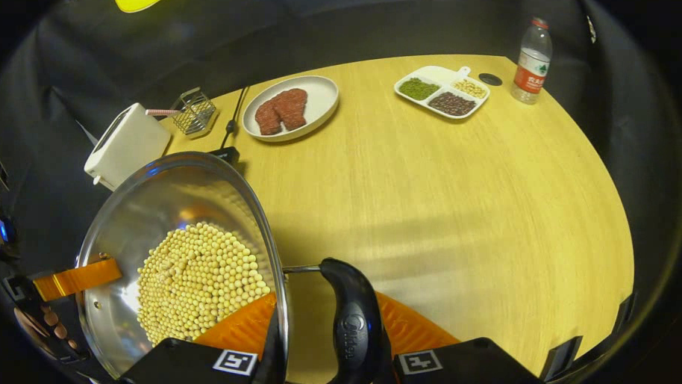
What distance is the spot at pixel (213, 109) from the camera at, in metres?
0.51
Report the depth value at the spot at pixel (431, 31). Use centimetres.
45
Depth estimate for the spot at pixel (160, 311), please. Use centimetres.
15
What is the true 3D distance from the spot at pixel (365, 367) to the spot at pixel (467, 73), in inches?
22
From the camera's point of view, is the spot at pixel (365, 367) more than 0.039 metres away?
yes
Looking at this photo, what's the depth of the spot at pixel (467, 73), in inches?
16
